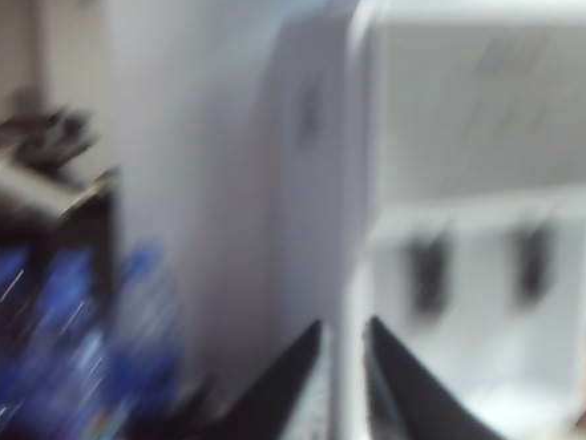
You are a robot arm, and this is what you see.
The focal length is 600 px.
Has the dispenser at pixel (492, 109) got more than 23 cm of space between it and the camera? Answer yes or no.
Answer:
Yes.
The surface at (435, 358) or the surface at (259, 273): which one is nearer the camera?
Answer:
The surface at (435, 358) is closer.
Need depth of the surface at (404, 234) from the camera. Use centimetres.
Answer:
49.4 cm or so.
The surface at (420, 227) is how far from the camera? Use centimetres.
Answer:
Looks like 47.4 cm.
